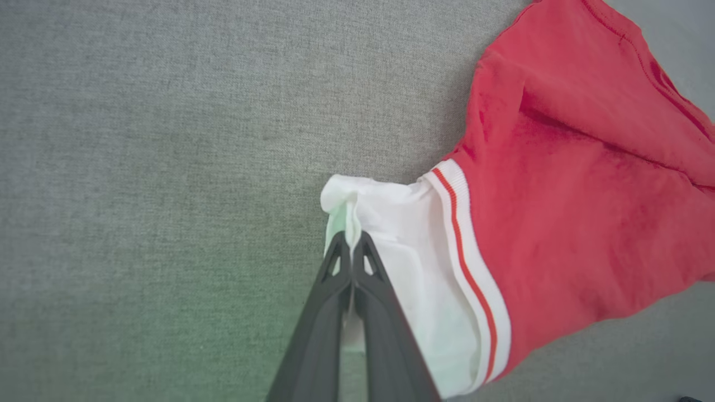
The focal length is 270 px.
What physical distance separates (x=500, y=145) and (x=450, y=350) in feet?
0.363

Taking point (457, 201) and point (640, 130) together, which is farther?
point (640, 130)

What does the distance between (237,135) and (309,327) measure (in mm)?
96

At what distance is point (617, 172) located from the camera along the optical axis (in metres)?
0.186

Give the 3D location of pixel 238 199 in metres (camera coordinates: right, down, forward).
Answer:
(-0.052, 0.003, 0.122)

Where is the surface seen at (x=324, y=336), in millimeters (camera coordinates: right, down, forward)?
(-7, 32, 61)

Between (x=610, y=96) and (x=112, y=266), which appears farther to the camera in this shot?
(x=610, y=96)

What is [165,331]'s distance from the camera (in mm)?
110

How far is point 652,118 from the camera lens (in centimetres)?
19.6

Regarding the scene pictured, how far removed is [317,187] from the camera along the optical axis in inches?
5.19

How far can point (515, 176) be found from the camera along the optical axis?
0.158 m

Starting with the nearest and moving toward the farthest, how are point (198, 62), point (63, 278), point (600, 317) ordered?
point (63, 278), point (198, 62), point (600, 317)

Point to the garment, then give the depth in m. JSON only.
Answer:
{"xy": [586, 211], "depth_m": 0.173}

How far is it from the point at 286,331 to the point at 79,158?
0.373ft

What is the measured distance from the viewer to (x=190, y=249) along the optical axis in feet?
0.377

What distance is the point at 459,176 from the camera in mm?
124

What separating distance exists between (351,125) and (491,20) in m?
0.135

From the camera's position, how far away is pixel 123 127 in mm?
114
